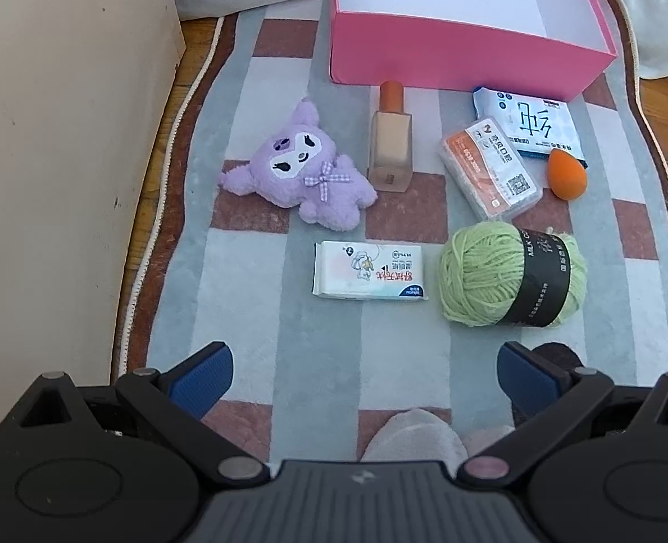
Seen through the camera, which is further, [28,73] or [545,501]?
[28,73]

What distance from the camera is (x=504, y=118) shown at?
0.380 metres

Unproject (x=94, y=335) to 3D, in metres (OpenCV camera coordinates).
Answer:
(-0.187, 0.052, 0.286)

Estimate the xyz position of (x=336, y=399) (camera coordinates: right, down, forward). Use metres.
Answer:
(0.001, 0.098, 0.310)

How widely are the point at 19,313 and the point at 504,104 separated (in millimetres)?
451

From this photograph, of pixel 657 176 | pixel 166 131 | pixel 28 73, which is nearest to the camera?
pixel 28 73

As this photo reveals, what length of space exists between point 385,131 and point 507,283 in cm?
17.8

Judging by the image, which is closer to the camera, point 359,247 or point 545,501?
point 545,501

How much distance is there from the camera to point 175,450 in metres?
0.067

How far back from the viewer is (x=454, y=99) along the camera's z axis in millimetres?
413

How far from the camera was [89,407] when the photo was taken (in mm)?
82

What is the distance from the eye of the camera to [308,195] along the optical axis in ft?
1.116

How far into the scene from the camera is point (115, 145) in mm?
275

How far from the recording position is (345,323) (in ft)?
1.084

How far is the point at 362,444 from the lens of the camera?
301 mm

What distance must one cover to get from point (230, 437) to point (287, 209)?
194mm

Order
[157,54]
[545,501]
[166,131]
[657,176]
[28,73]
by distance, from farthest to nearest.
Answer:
1. [657,176]
2. [166,131]
3. [157,54]
4. [28,73]
5. [545,501]

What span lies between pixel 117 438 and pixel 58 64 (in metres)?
0.221

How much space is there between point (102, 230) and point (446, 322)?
0.927 feet

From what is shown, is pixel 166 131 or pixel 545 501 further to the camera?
pixel 166 131

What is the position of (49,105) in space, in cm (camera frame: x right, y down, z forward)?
(-16.4, -9.0, 18.5)

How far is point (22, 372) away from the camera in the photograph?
0.196 meters

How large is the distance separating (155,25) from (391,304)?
12.01 inches
